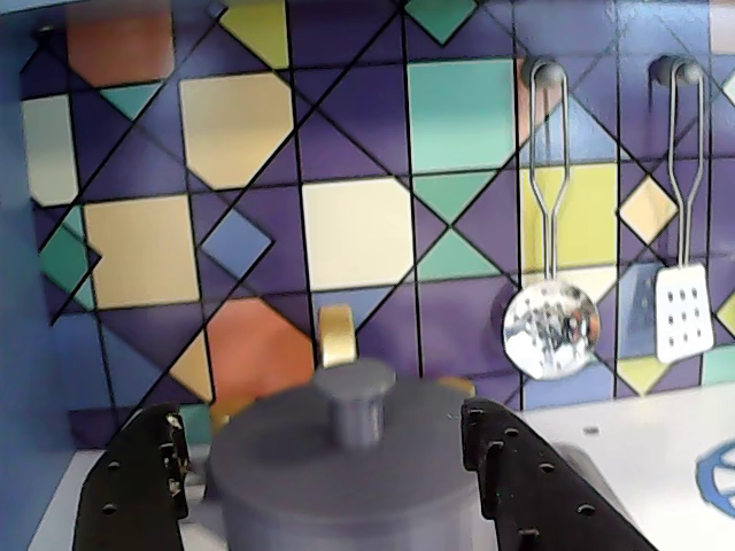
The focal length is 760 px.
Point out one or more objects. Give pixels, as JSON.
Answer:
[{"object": "gray recipient", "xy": [333, 510]}, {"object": "lid", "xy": [350, 432]}]

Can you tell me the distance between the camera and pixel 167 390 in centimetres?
37.8
